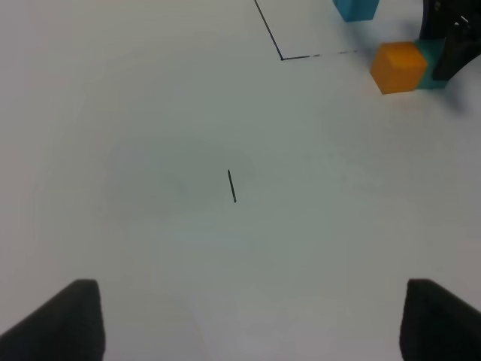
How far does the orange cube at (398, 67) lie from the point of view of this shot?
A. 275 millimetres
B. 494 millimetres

B.

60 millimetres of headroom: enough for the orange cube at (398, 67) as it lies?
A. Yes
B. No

A.

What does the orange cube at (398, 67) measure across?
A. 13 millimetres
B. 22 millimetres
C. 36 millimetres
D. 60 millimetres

D.

